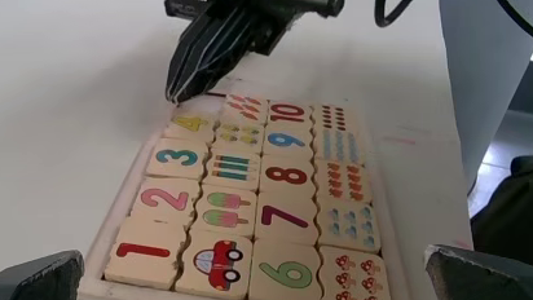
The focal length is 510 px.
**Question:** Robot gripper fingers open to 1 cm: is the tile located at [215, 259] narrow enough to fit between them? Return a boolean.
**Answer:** False

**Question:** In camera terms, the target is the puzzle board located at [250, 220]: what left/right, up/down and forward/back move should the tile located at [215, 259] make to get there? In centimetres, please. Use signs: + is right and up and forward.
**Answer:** [1.6, 1.5, 2.3]

